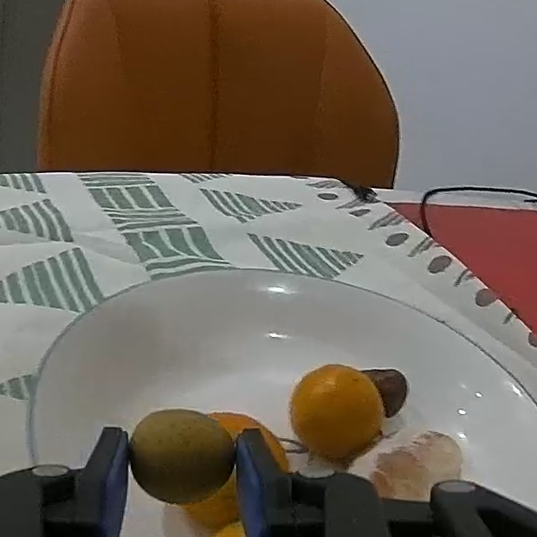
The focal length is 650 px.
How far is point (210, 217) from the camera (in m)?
0.441
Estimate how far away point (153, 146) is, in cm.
73.2
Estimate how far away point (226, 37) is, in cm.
76.7
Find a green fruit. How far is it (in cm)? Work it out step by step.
Position in the image: (179, 449)
Edges: (182, 410), (182, 503)
Size in the image = 503 − 410 = 93 px
Real size ≈ 2.1 cm
Distance from the camera = focal length × real size / size in the image = 650 × 2.1 / 93 = 14.7 cm
